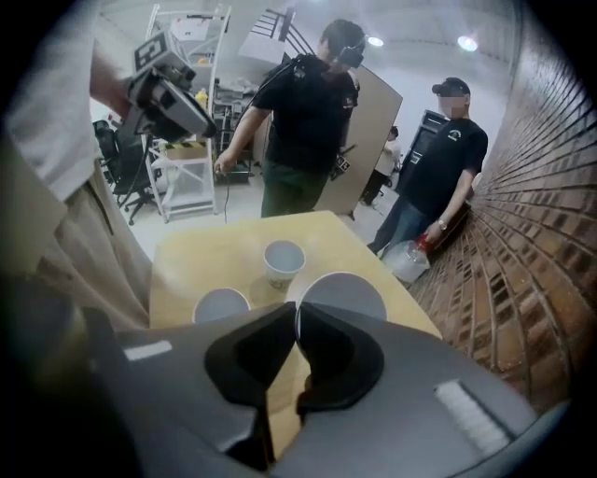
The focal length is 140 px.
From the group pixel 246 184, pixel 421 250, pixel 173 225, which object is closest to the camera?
pixel 421 250

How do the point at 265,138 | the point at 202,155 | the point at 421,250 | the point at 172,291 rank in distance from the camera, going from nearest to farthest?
1. the point at 172,291
2. the point at 421,250
3. the point at 202,155
4. the point at 265,138

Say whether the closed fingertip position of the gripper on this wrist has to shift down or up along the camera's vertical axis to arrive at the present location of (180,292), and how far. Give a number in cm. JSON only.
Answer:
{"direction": "down", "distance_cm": 6.9}

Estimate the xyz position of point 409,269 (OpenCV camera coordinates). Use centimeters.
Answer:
(71.7, 24.1, 75.7)

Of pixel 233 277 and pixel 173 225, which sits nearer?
pixel 233 277

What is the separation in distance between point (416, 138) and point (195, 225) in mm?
5970

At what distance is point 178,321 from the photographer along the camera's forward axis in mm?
182

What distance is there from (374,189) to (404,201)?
1.899 meters

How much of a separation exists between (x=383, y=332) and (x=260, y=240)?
0.355m

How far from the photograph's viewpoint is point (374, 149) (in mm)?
1512

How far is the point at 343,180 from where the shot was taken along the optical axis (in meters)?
1.715

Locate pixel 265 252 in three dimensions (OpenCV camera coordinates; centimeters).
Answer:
(-5.8, 3.6, 24.5)

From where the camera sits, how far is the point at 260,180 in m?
2.425

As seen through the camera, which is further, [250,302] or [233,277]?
[233,277]

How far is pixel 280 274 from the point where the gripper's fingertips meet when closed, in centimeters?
12.4

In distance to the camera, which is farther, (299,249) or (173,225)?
(173,225)

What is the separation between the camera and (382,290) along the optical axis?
1.107ft

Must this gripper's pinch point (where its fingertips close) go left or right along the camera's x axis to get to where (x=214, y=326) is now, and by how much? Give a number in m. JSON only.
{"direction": "left", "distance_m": 0.036}

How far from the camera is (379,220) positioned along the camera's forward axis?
2.354 m

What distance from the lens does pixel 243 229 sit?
0.392 m

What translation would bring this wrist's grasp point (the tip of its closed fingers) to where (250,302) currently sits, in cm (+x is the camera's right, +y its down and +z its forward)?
(-8.6, 8.3, 14.3)

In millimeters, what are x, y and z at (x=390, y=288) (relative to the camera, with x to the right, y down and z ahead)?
(266, 164, 347)

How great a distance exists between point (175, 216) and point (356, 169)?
2.287m

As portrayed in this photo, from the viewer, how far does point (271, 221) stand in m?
0.445

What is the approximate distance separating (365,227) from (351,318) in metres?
2.220

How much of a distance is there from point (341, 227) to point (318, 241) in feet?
0.468

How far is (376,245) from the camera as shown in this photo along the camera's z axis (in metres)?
1.265
